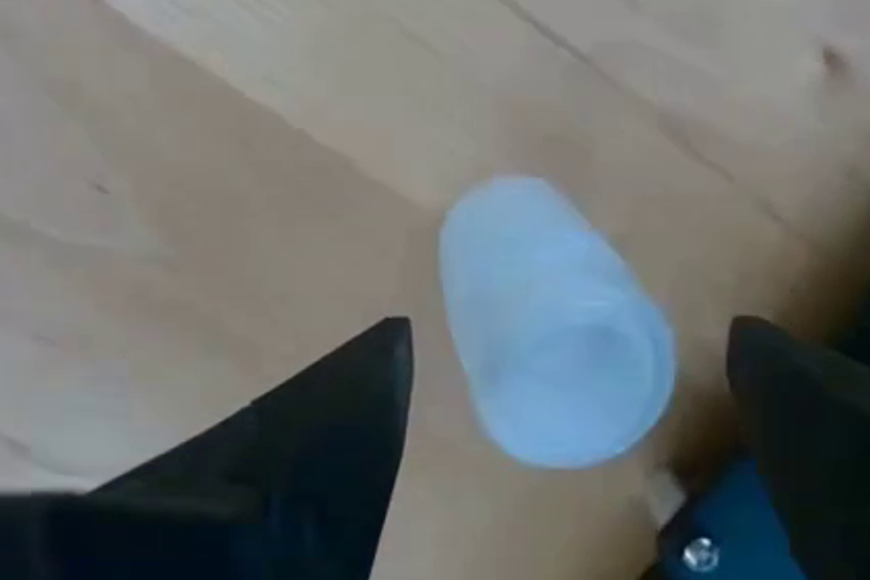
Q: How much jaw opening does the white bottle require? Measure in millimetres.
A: About 31 millimetres
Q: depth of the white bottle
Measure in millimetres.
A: About 98 millimetres
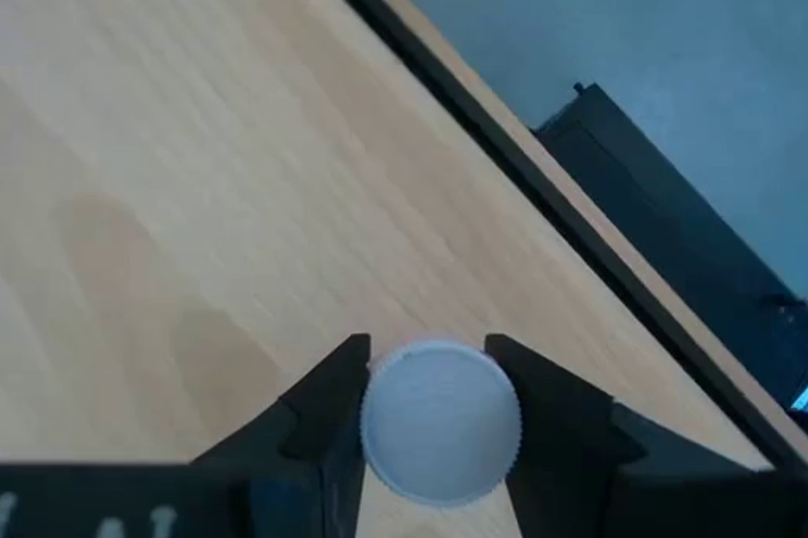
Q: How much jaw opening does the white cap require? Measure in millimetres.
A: About 25 millimetres
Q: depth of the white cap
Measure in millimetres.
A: About 85 millimetres
